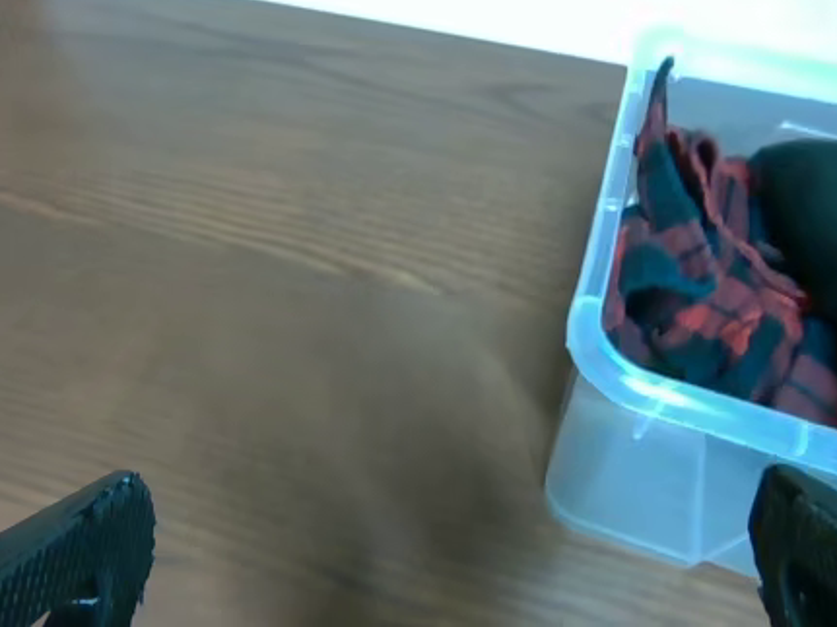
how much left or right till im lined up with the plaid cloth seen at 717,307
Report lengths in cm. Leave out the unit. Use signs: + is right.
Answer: 11.3
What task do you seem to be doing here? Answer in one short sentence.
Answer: I seem to be either putting things into a clear plastic bin or taking them out of it.
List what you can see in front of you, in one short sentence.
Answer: I can see a clear plastic bin holding a red and dark plaid cloth and a dark rounded object, on a brown wooden surface, with my two black gripper fingers at the edges.
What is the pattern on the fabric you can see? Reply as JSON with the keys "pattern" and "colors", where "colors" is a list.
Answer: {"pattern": "plaid", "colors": ["red", "dark blue-green"]}
